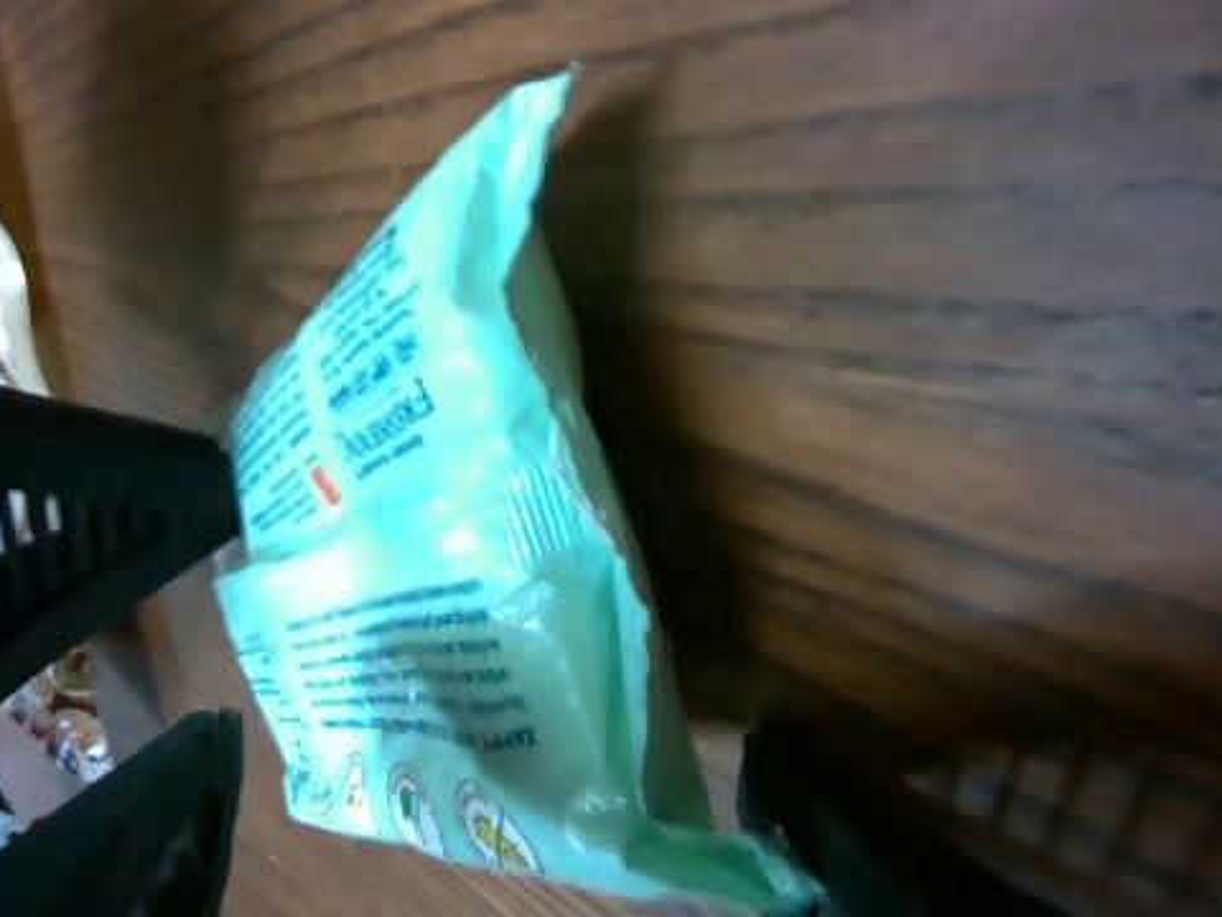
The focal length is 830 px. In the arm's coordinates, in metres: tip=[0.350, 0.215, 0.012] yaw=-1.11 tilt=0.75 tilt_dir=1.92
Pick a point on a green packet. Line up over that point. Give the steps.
Green packet: at (456, 658)
Where the gripper would land: (495, 758)
Gap right in the image ≈ -0.006 m
Gap up in the image ≈ 0.011 m
Image right, in the arm's axes = (cos(yaw), sin(yaw)) = (cos(-1.11), sin(-1.11)) = (0.445, -0.896)
Image up, in the arm's axes = (-sin(yaw), cos(yaw)) = (0.896, 0.445)
Move = gap right × image right + gap up × image up = -0.006 × (0.445, -0.896) + 0.011 × (0.896, 0.445) = (0.007, 0.010) m
New position = tip + move = (0.350, 0.215) + (0.007, 0.010) = (0.357, 0.225) m
Distance to move = √(0.007² + 0.010²) = 0.012 m
Already lined up (within 0.02 m)? 0.012 < 0.02, so yes
